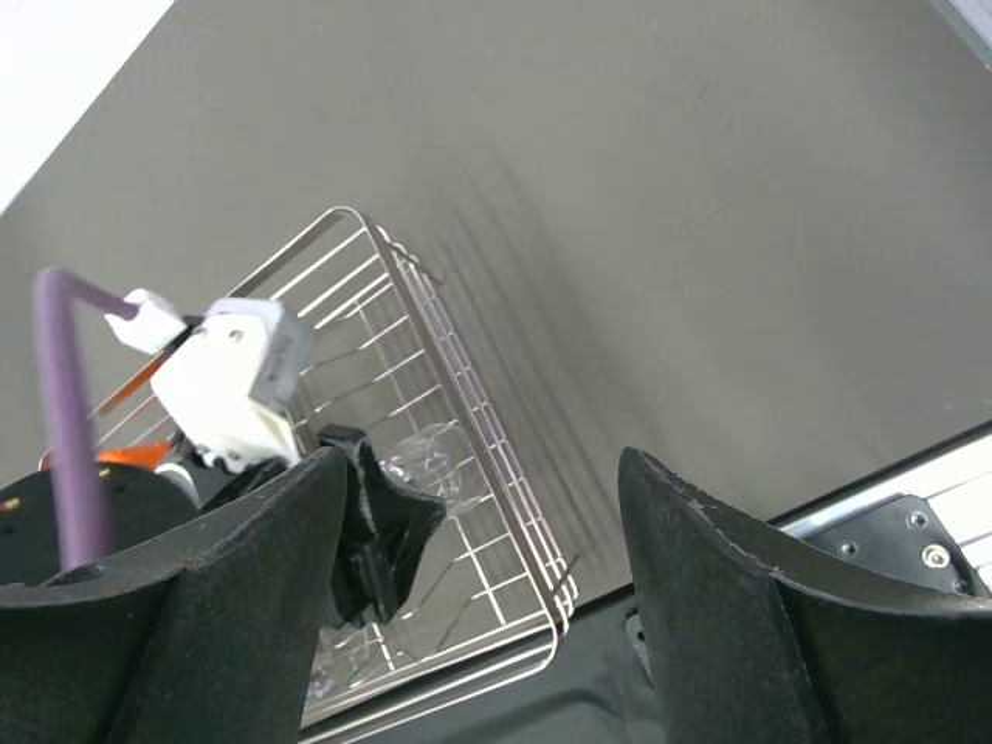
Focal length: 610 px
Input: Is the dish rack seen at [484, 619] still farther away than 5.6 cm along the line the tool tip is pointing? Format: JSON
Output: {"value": true}
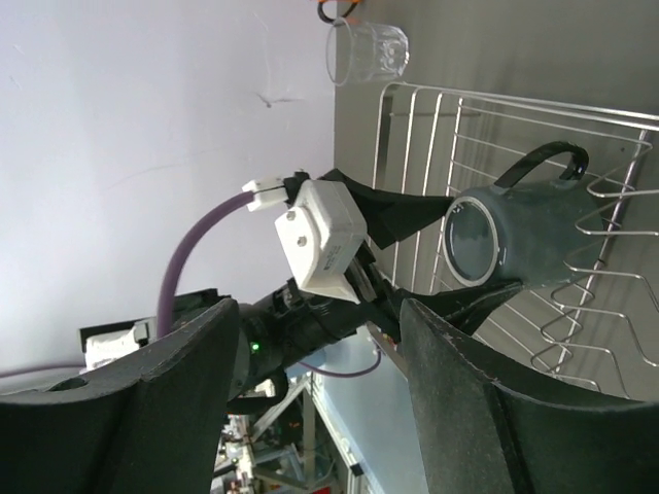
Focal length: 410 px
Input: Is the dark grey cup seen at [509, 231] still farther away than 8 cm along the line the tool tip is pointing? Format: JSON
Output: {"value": true}
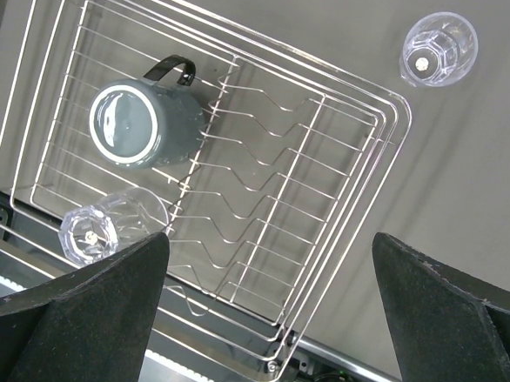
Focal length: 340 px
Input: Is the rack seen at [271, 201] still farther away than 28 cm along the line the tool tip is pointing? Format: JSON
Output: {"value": false}
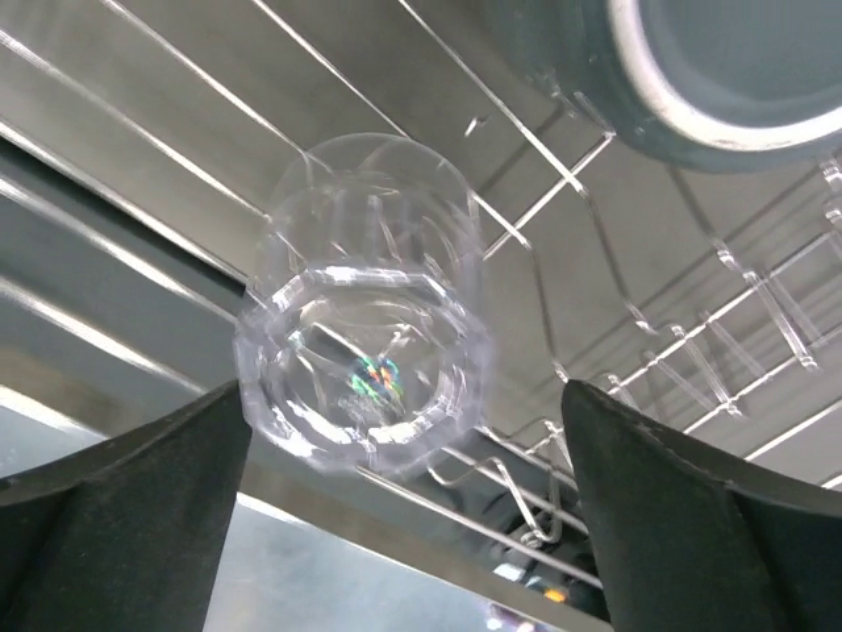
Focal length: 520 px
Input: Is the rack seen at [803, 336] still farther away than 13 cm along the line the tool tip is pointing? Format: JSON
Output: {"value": false}
